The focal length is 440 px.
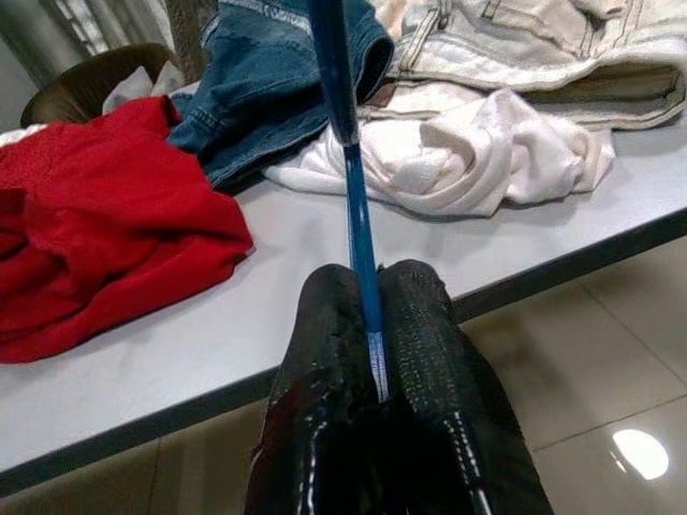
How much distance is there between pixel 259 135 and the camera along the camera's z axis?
328mm

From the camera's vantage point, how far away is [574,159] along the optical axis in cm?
19.5

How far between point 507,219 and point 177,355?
6.63 inches

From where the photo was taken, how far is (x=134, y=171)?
0.285 m

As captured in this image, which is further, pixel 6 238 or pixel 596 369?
pixel 596 369

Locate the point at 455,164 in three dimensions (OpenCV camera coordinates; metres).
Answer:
(0.054, -0.042, 0.209)

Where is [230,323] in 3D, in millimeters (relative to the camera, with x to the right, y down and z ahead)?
(-56, 35, 211)

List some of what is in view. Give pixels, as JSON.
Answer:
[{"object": "hanger", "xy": [354, 205]}]

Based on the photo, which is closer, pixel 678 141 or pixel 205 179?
pixel 678 141

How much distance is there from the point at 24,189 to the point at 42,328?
0.269 ft

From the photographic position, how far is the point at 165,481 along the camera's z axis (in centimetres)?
96.4

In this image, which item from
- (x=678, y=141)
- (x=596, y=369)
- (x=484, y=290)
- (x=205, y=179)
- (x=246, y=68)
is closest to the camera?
(x=484, y=290)

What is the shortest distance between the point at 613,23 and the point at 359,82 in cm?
17.2

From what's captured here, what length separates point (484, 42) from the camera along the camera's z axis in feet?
0.951

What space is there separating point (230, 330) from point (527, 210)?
0.153 m

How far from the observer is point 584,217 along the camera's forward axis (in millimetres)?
192

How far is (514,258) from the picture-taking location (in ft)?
0.613

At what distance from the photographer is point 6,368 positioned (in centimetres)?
23.5
